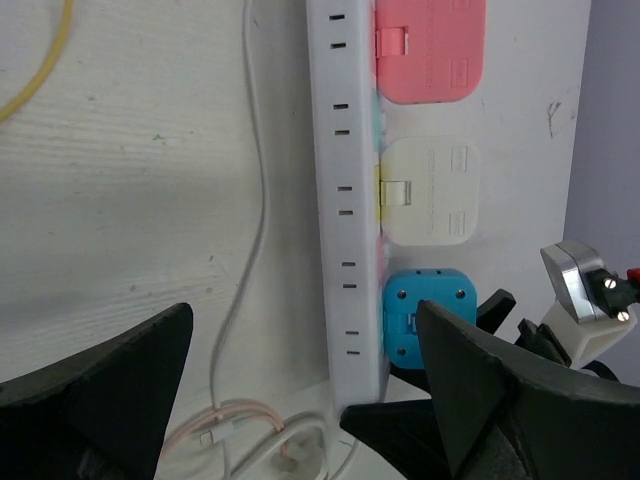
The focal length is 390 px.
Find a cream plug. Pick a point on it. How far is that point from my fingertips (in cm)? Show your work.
Where the fingertips would meet: at (304, 307), depth: about 14.8 cm
Cream plug: at (430, 190), depth: about 22.2 cm
Forward = object depth - fingertip depth = 22.2 - 14.8 = 7.4 cm
Right of the fingertips: about 6.7 cm
Down from the fingertips: about -5.4 cm
Distance = sqrt(forward^2 + right^2 + down^2) = sqrt(7.4^2 + 6.7^2 + (-5.4)^2) = 11.3 cm
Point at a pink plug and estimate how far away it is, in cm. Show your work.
Location: (430, 50)
Opposite edges: (376, 52), (484, 52)
Apparent span = 484 - 376 = 108 px
Physical span: about 5.6 cm
Depth = focal length * physical span / apparent span = 390 * 5.6 / 108 = 20.2 cm
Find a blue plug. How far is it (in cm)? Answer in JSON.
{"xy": [436, 287], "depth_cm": 24.3}
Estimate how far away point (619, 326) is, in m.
0.21
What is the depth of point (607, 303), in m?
0.21
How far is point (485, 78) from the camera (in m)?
0.38
